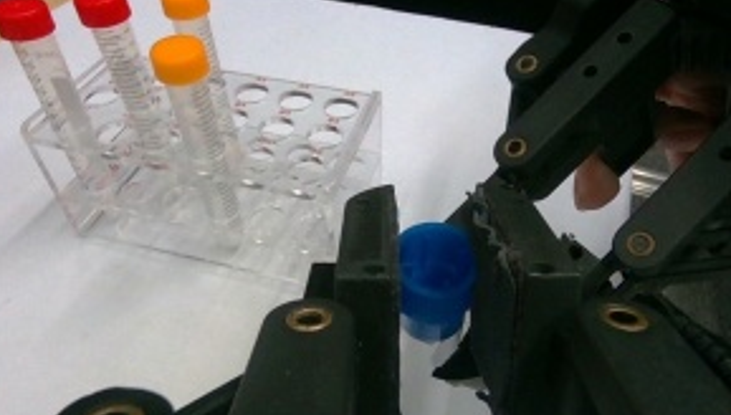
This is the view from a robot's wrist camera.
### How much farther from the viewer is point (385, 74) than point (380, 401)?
344 millimetres

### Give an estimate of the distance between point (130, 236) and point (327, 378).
275 millimetres

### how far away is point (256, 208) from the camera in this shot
256 millimetres

